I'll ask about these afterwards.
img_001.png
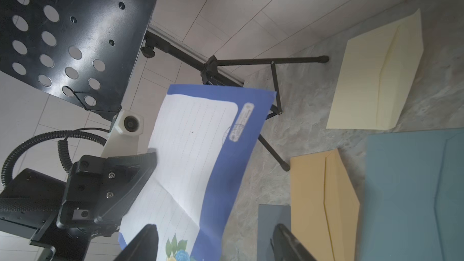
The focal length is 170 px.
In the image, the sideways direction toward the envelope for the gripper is right.
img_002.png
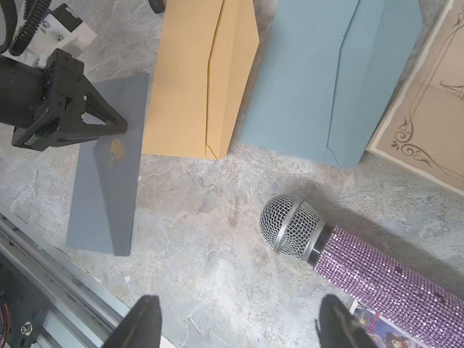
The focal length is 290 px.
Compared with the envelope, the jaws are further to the left in the image.
